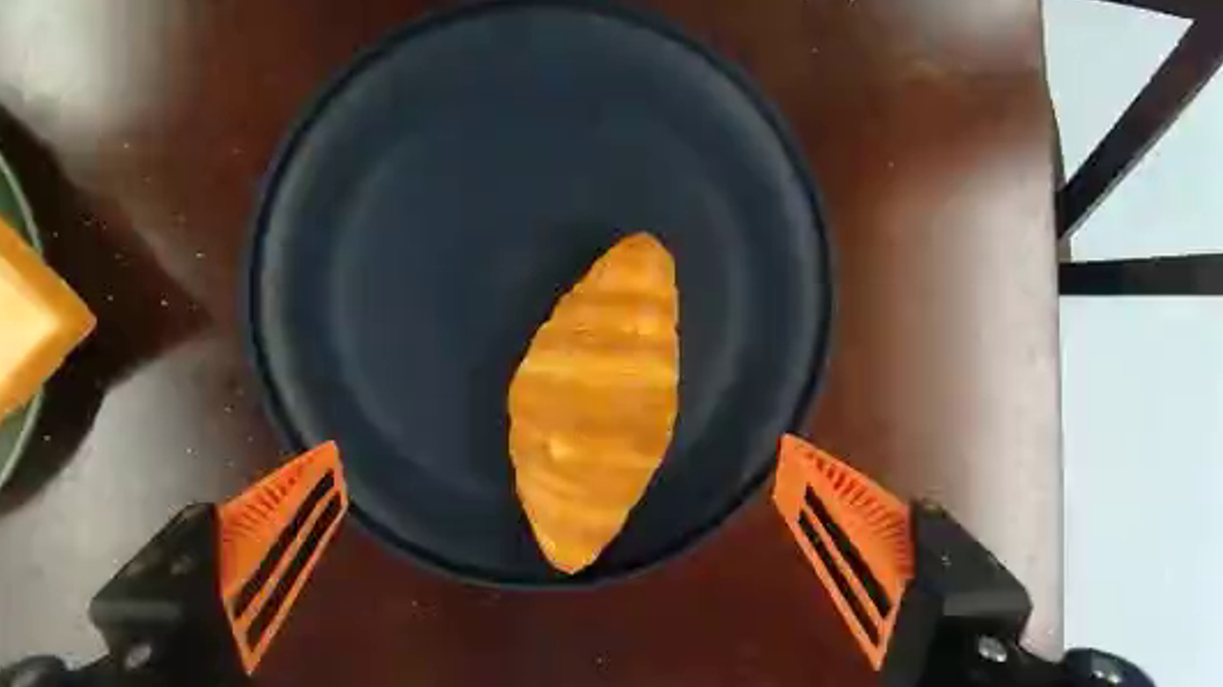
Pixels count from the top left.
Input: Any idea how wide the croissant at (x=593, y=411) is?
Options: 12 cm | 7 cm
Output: 7 cm
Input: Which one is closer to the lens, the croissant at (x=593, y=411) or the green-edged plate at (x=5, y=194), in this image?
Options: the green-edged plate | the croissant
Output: the croissant
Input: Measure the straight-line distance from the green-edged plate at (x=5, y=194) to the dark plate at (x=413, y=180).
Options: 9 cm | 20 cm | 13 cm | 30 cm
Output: 20 cm
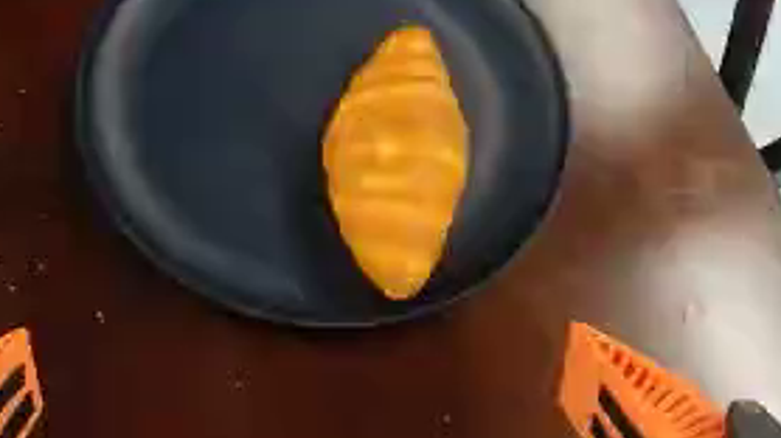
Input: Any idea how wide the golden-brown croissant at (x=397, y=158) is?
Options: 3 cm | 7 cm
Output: 7 cm
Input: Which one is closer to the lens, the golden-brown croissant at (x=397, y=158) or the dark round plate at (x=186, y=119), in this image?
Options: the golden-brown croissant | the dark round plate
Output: the golden-brown croissant
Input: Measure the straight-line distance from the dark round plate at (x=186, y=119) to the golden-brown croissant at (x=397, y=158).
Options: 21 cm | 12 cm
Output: 12 cm
